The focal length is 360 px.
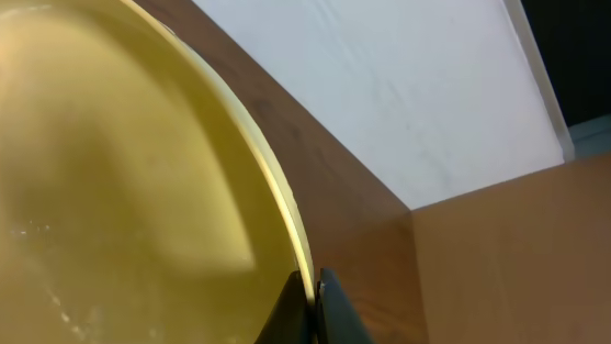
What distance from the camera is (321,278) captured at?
86 millimetres

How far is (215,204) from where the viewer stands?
0.116 meters

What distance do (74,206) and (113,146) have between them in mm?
33

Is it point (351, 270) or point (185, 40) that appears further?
point (351, 270)

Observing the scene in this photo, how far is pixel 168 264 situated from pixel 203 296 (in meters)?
0.018

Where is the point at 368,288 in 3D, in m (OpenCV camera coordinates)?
(0.111, 0.206, 0.633)

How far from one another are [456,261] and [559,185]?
262 millimetres

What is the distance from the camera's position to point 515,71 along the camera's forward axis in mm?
596

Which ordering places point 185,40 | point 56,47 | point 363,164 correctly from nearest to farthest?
point 56,47
point 185,40
point 363,164

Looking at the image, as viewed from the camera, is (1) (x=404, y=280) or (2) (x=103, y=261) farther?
(1) (x=404, y=280)

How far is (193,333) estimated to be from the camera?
0.129 m

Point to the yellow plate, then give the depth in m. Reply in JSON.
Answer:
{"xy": [99, 191], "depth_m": 0.131}

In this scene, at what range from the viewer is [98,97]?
0.118m

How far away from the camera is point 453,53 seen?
0.570 m

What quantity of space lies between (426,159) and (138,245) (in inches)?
28.40

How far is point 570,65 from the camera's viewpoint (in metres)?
0.645

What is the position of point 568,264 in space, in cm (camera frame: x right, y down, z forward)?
(48.4, 17.0, 65.5)

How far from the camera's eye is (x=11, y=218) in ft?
0.453
